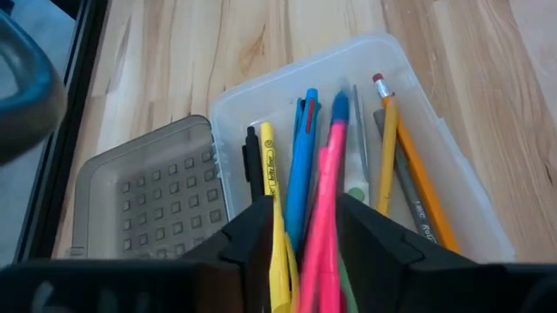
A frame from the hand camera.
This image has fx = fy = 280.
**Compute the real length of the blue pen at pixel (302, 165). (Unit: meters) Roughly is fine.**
My estimate is 0.11 m.

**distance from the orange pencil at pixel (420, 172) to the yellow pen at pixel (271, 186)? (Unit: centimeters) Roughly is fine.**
Straight line: 9 cm.

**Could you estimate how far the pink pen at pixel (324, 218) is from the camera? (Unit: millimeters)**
It's 164 mm away.

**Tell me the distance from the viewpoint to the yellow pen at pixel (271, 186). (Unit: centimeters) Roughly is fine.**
18 cm or so.

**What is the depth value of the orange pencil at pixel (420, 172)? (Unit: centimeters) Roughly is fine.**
That's 16 cm.

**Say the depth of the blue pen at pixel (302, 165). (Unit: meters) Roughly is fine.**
0.18 m, roughly.

